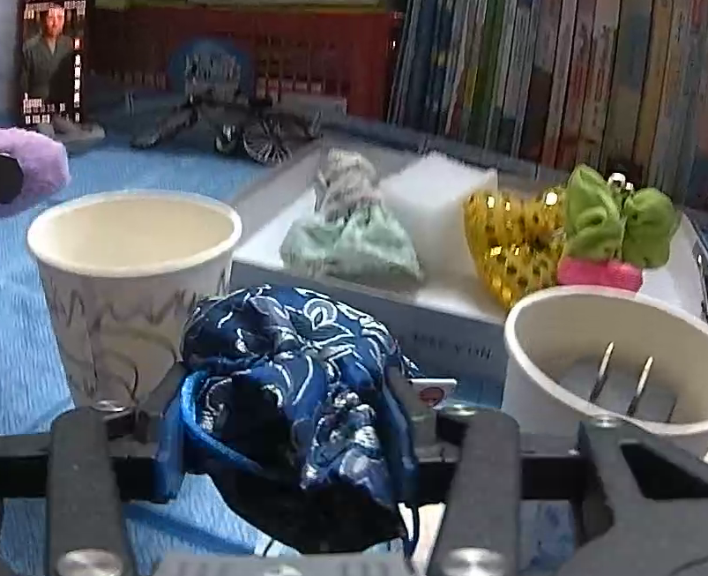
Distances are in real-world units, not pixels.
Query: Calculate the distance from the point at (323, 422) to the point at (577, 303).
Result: I get 126 mm.
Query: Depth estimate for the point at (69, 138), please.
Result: Close to 563 mm.
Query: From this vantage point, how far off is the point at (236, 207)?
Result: It's roughly 399 mm from the lens.
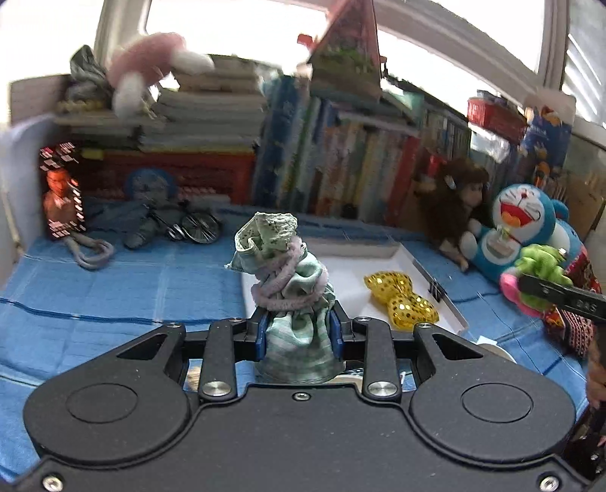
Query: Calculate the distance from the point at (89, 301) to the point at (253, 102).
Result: I get 393 mm.
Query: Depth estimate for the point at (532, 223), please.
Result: Close to 449 mm.
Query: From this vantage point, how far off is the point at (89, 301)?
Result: It's roughly 277 mm from the lens.
